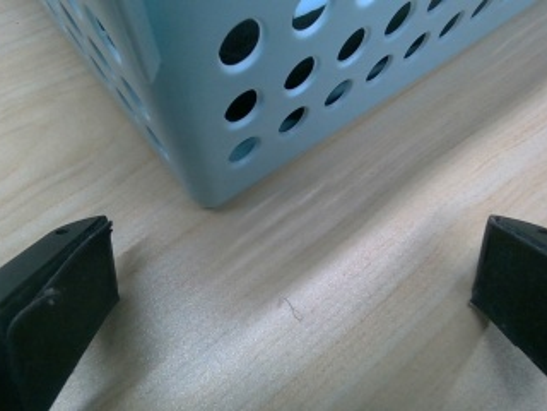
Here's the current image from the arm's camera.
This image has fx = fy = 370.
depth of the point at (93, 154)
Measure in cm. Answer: approx. 11.3 centimetres
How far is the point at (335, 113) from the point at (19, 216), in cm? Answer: approx. 9.5 centimetres
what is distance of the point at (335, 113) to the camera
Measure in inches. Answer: approx. 4.2 inches
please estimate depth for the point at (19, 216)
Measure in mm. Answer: approx. 103 millimetres
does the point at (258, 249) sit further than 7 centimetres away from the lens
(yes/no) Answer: yes
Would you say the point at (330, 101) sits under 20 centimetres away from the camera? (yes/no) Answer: yes
